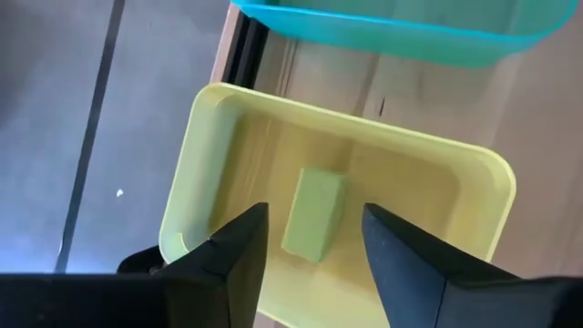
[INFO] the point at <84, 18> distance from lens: 149 centimeters.
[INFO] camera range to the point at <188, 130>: 19 centimeters.
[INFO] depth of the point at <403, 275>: 8 centimeters.
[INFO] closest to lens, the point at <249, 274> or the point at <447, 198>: The point at <249, 274>.
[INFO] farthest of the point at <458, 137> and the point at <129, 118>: The point at <129, 118>.
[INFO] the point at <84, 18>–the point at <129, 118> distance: 62 centimeters.
